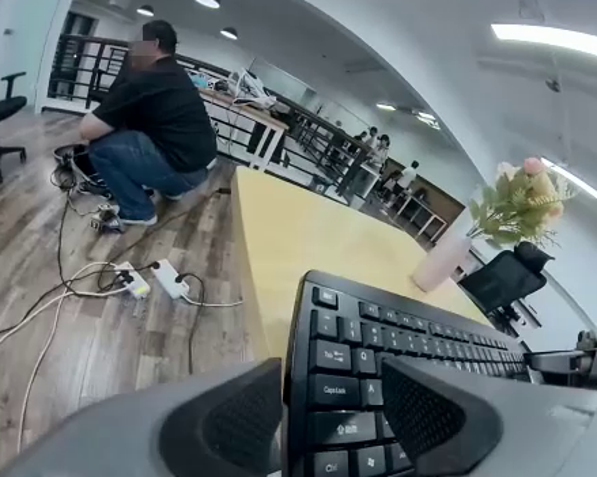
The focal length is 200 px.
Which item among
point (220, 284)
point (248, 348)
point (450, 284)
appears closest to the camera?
point (450, 284)

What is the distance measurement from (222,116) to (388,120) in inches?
167.39

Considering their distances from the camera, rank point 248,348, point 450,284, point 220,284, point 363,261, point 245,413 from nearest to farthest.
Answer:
point 245,413 → point 363,261 → point 450,284 → point 248,348 → point 220,284

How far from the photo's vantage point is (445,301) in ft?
1.203

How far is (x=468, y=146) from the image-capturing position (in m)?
3.158

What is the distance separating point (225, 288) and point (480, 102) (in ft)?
16.062

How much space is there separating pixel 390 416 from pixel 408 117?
6.118 m

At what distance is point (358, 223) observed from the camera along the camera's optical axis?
1.576 feet

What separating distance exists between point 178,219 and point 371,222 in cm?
134.8

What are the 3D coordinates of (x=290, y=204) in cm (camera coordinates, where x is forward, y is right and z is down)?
(36.9, -1.5, -6.1)

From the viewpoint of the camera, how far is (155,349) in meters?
0.704

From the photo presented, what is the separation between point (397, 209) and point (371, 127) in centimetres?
234.3

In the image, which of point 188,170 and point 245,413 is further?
point 188,170

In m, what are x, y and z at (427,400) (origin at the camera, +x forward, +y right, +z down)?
(0.049, 0.043, 0.056)

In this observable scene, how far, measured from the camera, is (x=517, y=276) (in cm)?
88.0

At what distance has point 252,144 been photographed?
3177 mm

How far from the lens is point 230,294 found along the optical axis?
110.4 cm

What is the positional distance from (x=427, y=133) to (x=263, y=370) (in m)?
5.958

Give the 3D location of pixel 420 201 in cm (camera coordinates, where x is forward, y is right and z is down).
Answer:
(472.1, 312.1, -103.0)

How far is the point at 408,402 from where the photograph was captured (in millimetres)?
58

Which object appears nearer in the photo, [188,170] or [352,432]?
[352,432]

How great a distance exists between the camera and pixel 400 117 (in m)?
4.604

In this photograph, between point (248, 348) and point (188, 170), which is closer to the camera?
point (248, 348)
